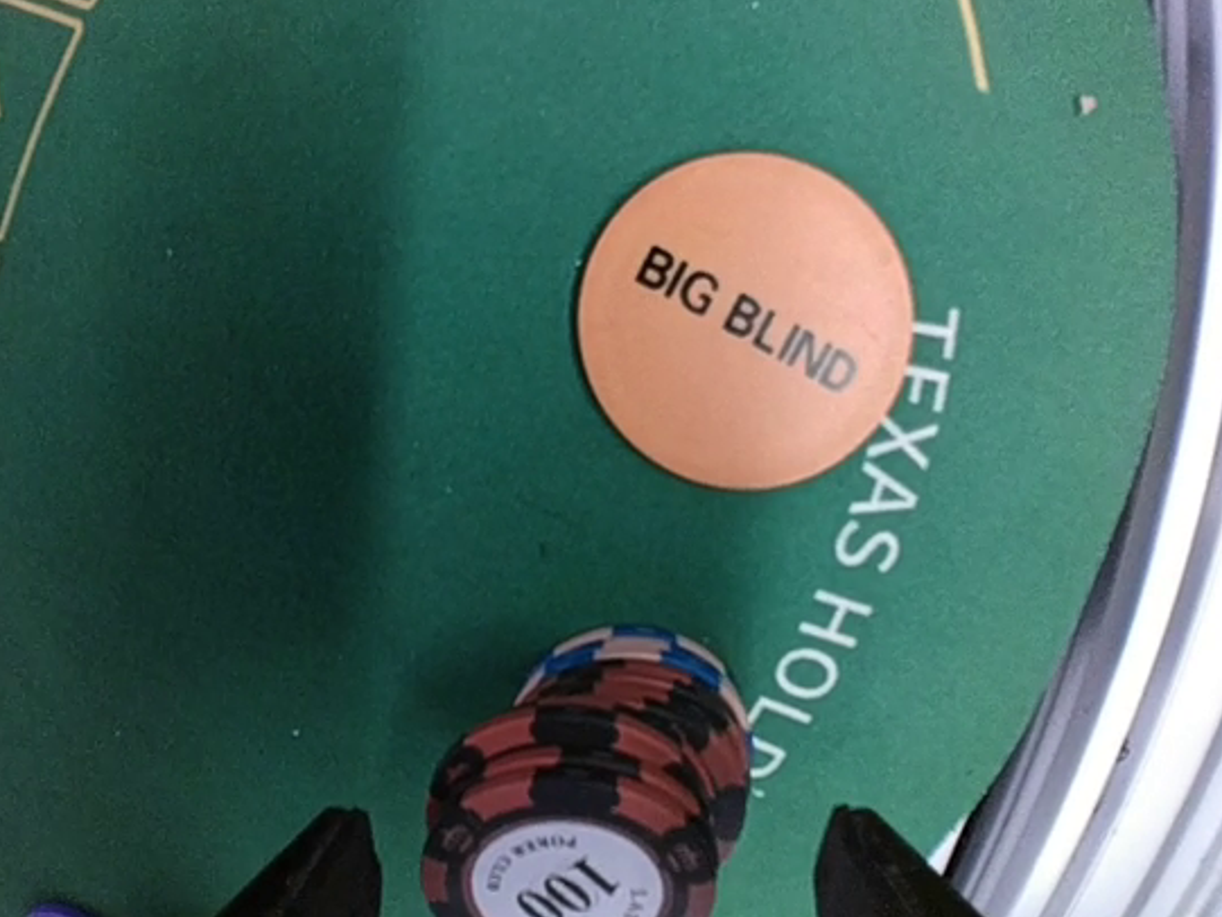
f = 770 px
The real width of the orange disc is roughly 5 centimeters.
The orange disc sits 11 centimeters from the camera.
